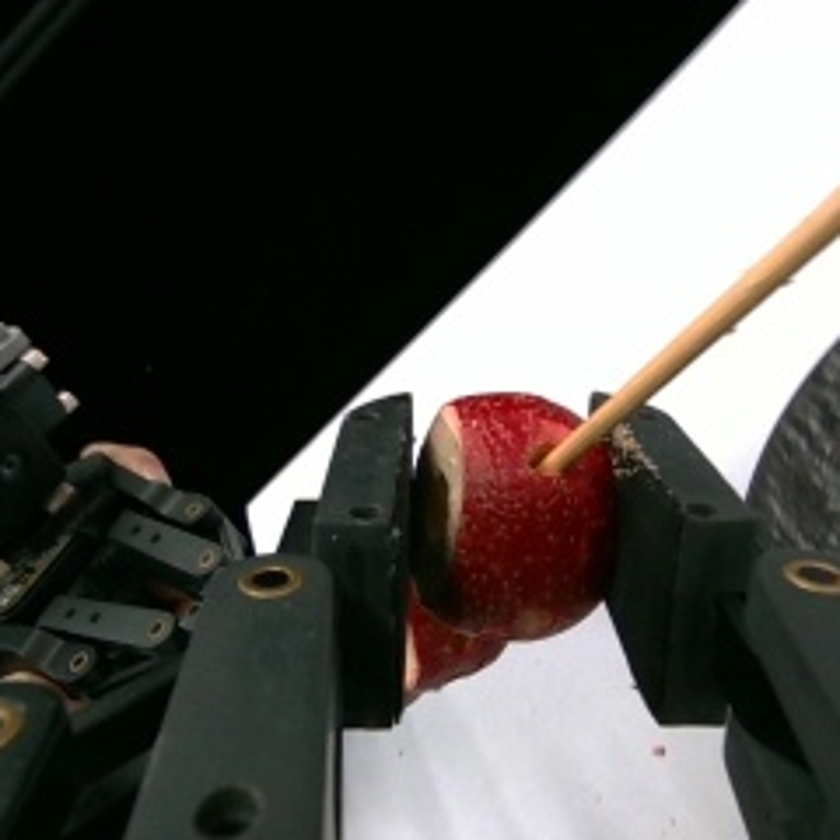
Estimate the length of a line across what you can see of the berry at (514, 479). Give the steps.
Actual span ≈ 3.0 cm
Opposite edges: (514, 393), (514, 638)
Span in the image = 638 - 393 = 245 px
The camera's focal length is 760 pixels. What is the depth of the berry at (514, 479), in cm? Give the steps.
Depth = focal length * actual span / span in the image = 760 * 3.0 / 245 = 9.3 cm
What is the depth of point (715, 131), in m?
0.410
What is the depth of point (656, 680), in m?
0.080
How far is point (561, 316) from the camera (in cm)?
40.1
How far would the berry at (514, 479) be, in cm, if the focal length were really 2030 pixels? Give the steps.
Depth = focal length * actual span / span in the image = 2030 * 3.0 / 245 = 24.9 cm
